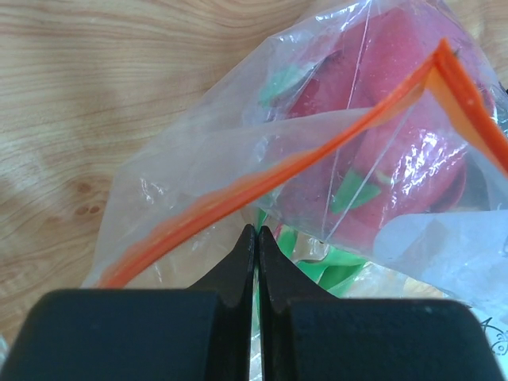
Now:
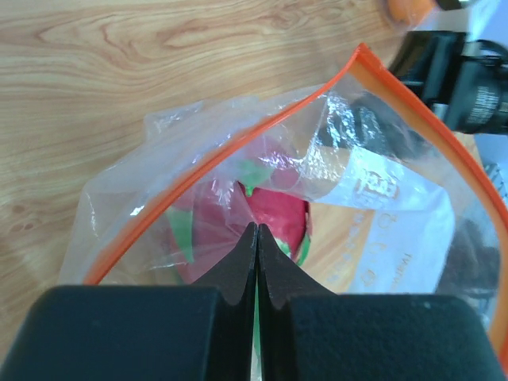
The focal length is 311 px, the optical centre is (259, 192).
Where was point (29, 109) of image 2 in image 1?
[104, 53]
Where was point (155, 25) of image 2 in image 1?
out of view
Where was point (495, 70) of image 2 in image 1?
out of view
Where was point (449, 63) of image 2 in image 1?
out of view
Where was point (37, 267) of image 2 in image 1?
[102, 257]
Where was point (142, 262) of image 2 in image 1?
[215, 259]
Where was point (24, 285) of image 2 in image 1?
[86, 276]
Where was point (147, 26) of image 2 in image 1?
out of view
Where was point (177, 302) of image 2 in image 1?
on the gripper
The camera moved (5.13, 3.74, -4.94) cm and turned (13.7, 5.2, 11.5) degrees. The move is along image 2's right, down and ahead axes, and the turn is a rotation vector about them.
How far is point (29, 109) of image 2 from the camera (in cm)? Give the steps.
Match in image 1: (104, 53)
Lens distortion: small
Corrected for the turn = (104, 53) rotated by (-13.7, -5.2, -11.5) degrees = (61, 165)
Parallax in y = 165 − 109 = 56 px
Pixels from centre = 165 − 192 = -27 px
Depth = (focal length × move down − pixels from centre × move ahead) / parallax = (311 × 3.74 − (-27) × (-4.94)) / 56 = (1163.14 − 133.38) / 56 = 1029.76 / 56 = 18.4 cm
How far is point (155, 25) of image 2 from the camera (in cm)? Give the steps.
Match in image 1: out of view, so can't triangulate
Depth by eye ≈ 23.9 cm
